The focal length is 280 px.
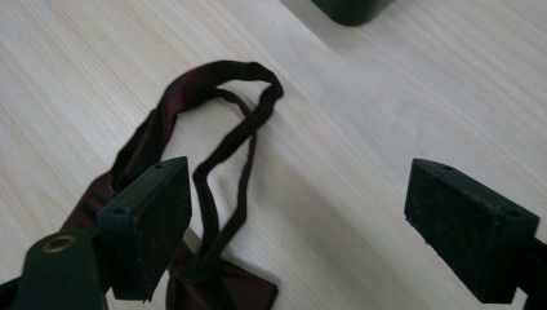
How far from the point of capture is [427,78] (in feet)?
0.52

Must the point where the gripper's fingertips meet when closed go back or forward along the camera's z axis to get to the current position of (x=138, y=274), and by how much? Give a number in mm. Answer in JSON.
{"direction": "back", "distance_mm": 46}

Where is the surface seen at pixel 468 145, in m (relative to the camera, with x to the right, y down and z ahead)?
(0.107, -0.005, 0.151)

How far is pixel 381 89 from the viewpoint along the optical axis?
16.0cm

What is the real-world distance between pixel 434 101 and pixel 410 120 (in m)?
0.02

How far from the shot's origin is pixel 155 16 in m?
0.18

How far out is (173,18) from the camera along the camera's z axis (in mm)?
178

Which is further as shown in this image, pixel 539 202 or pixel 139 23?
pixel 139 23

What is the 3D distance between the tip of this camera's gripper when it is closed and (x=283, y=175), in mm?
48

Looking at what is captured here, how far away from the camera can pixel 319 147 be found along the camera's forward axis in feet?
0.52

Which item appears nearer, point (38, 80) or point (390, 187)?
point (390, 187)

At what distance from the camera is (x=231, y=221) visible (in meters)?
0.16

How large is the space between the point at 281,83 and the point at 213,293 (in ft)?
0.41

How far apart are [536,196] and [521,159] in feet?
0.07

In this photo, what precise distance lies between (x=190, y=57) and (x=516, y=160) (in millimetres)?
194

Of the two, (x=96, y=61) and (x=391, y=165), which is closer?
(x=391, y=165)

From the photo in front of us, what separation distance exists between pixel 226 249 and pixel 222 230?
0.01 meters

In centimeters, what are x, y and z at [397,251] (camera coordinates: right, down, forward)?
(6.7, 5.1, 14.9)

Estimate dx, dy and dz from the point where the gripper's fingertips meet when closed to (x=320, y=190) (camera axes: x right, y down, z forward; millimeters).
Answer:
(18, 13, 44)

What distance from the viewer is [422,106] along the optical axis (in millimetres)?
156

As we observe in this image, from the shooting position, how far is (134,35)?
7.08 inches

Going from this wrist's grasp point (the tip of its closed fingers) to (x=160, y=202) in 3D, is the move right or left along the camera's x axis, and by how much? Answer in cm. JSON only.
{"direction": "left", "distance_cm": 3.9}

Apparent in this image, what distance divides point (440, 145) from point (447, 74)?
0.04 metres

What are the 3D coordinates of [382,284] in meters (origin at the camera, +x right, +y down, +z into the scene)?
(0.058, 0.069, 0.148)

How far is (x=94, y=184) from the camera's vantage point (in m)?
0.16
